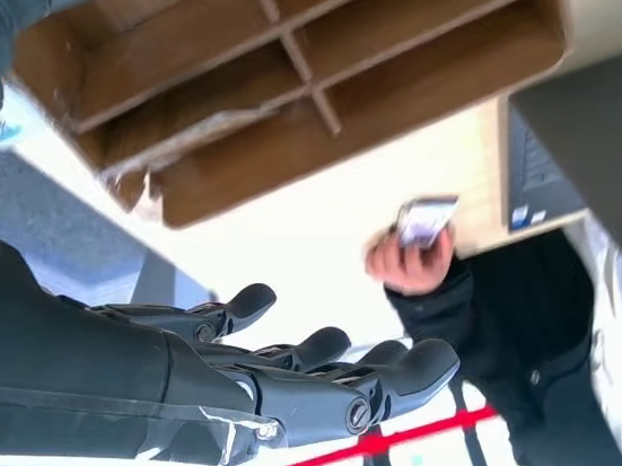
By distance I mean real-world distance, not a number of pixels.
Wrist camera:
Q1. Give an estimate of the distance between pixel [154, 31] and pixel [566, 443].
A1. ~804 millimetres

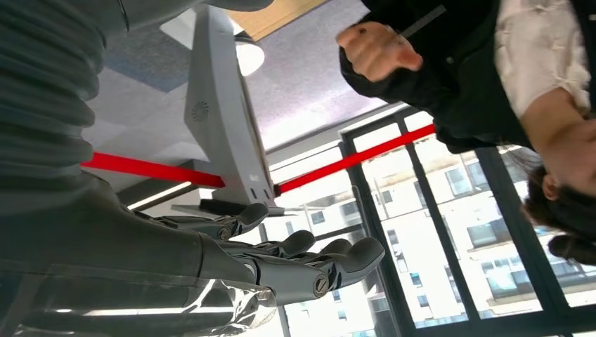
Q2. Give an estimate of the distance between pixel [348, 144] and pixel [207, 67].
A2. ~3165 millimetres

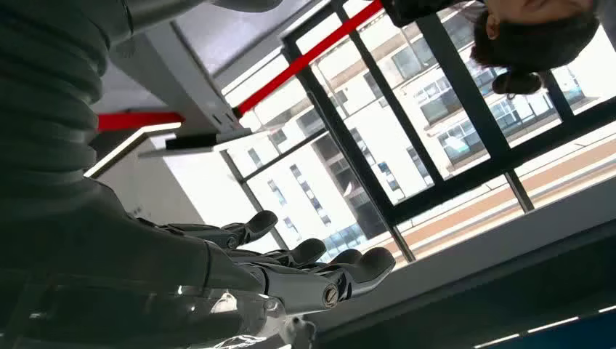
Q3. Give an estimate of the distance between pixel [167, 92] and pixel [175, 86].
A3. ~44 millimetres

